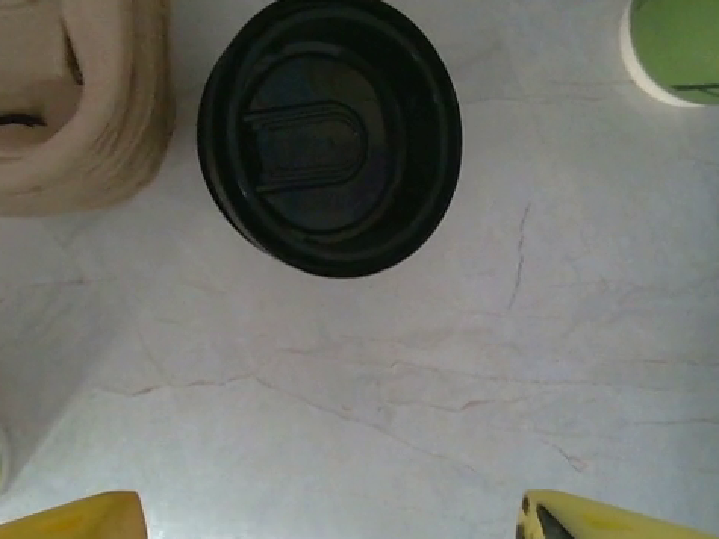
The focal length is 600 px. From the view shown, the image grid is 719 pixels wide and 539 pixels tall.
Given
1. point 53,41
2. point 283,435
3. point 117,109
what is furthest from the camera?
point 283,435

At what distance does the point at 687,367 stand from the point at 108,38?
0.831 feet

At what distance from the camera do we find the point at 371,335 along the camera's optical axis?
0.829 feet

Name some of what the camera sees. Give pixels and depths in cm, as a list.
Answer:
- loose black lid [329, 130]: 20.8 cm

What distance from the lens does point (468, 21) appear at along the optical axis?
0.255m

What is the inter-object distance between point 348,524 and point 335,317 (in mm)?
90

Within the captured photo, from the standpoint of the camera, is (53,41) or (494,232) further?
(494,232)

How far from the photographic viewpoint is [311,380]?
25.1 centimetres

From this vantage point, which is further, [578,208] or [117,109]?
[578,208]

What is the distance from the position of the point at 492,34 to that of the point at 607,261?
10.7cm

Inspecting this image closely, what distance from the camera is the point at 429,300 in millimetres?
254

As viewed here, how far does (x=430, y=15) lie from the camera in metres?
0.255

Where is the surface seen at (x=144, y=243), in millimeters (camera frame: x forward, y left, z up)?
(248, 91, 11)

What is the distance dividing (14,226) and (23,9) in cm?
9.1

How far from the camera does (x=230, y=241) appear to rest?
250mm

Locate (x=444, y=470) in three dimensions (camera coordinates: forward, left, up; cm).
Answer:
(25.4, -3.6, -8.6)

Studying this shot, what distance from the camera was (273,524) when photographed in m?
0.250

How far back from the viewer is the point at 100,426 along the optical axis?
0.247 meters
